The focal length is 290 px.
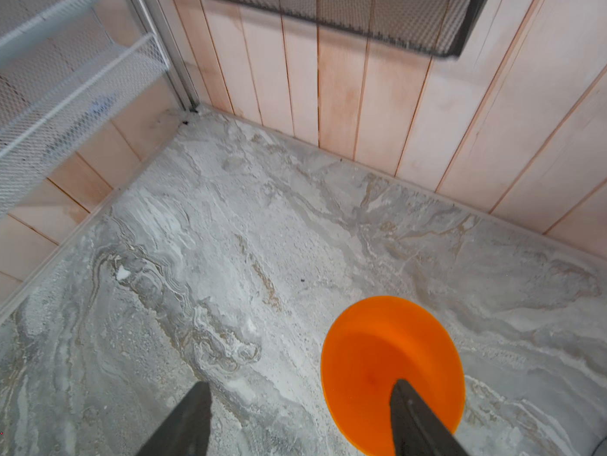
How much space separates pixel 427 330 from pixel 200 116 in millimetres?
515

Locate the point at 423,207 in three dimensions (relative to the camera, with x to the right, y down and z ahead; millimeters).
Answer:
(169, -27, 412)

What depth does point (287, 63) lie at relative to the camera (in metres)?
0.416

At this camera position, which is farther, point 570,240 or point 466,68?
point 570,240

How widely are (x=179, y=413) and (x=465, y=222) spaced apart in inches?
16.10

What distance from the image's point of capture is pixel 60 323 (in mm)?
376

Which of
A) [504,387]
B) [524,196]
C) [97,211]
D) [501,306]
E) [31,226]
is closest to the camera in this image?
[504,387]

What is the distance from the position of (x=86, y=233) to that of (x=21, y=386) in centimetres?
19.7

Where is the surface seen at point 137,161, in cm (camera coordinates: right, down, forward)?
(-32.0, -12.1, 55.7)

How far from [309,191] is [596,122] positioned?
1.041ft

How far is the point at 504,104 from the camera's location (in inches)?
12.33

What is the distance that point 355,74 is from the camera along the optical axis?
0.376 metres

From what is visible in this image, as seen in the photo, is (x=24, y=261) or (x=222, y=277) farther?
(x=24, y=261)

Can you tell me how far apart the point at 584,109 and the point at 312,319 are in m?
0.340

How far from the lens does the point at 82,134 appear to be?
0.345 metres

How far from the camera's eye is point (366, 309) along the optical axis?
7.68 inches

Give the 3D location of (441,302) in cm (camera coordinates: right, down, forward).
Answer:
(16.5, 8.3, 35.0)

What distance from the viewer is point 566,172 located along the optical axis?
0.331 meters

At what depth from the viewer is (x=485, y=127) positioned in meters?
0.340

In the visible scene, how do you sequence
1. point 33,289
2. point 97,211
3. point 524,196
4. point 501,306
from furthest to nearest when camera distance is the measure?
point 97,211
point 33,289
point 524,196
point 501,306

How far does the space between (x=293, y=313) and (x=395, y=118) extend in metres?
0.274

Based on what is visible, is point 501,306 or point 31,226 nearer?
point 501,306

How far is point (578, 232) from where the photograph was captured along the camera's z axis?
1.227ft
